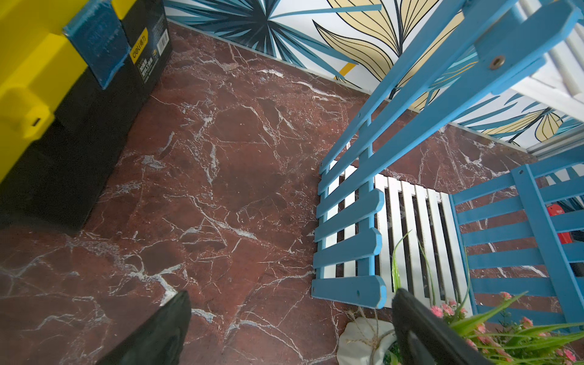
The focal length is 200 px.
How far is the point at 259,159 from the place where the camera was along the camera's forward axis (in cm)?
35.5

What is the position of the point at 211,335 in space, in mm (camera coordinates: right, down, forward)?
(-97, 176, 248)

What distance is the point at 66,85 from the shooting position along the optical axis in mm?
175

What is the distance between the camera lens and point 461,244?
1.262ft

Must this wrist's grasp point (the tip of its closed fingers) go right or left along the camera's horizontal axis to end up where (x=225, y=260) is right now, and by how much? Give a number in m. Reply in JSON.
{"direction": "left", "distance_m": 0.091}

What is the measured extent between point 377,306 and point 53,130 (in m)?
0.298

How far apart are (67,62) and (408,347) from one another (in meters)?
0.299

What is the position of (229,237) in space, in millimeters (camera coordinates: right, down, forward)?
(-89, 76, 295)

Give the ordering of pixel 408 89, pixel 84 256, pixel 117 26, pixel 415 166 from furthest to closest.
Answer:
pixel 415 166 → pixel 84 256 → pixel 117 26 → pixel 408 89

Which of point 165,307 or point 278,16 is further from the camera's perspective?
point 278,16

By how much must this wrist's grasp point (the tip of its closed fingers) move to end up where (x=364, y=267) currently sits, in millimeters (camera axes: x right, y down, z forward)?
(66, 21, 87)

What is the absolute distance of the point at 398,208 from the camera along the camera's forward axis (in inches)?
14.72

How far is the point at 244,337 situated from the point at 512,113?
813 millimetres

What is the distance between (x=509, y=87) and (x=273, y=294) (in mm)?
297

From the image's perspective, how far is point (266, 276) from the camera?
28.9 cm

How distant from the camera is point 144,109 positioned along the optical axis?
0.329 m

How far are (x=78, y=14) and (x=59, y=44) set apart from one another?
0.120 ft

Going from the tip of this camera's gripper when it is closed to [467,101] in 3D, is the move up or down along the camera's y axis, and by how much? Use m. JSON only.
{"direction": "up", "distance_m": 0.095}

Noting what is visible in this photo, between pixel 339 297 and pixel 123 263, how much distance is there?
0.849 feet

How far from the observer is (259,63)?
439mm

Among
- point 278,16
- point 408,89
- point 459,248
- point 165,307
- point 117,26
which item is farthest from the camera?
point 278,16

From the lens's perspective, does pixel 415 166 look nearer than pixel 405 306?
No

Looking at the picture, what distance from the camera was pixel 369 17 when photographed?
403 mm

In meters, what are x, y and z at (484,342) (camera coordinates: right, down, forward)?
(0.176, 0.137, 0.185)

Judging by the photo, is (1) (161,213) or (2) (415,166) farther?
(2) (415,166)

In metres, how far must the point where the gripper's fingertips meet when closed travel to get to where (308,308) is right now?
0.228

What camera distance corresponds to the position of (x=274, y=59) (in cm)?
48.6
